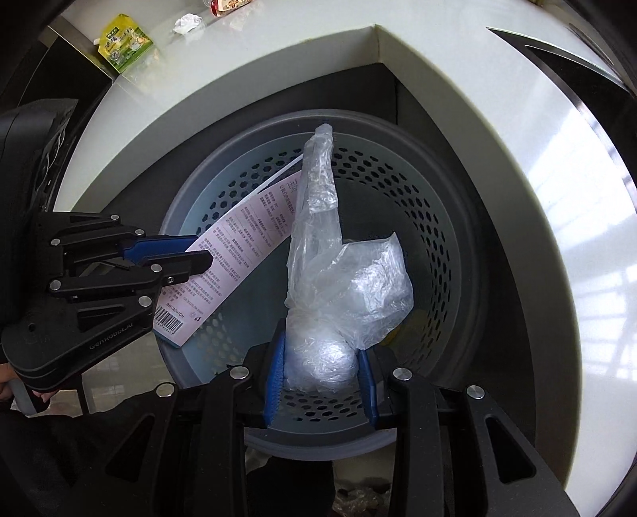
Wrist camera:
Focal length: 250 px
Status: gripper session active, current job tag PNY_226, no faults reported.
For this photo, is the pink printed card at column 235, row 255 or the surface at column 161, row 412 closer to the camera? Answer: The surface at column 161, row 412
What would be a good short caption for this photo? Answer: Gripper holding clear plastic over a grey basket
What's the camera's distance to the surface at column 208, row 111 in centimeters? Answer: 14.3 centimetres
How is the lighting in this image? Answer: The light is bright enough to see clearly, with window-like reflections shining on the glossy surface at the right.
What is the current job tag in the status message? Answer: PNY_226
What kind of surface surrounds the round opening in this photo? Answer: A glossy white curved counter
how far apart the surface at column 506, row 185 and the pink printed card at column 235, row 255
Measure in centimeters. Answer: 17.5 centimetres
